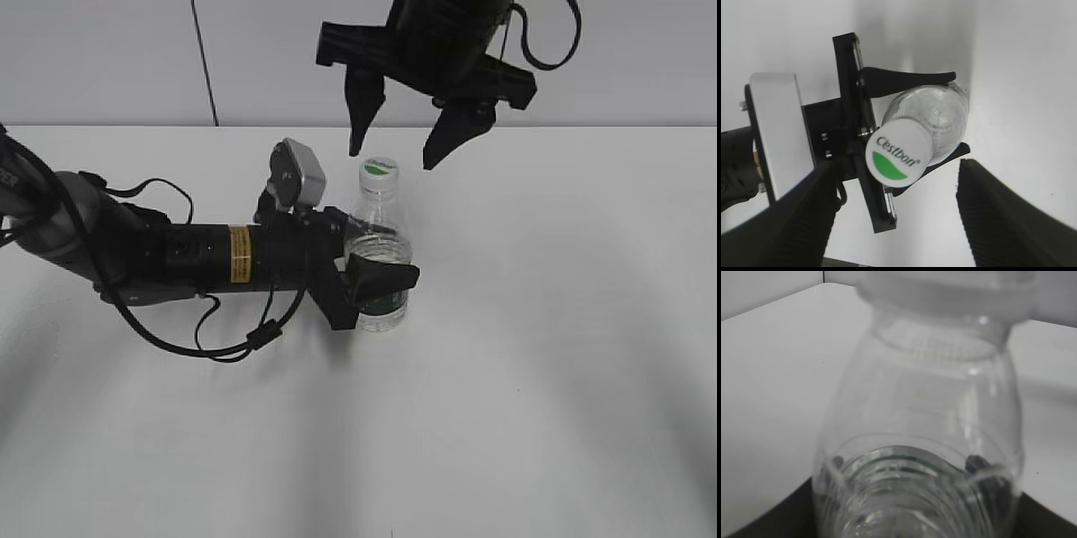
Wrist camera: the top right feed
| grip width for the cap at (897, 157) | 3.6 cm |
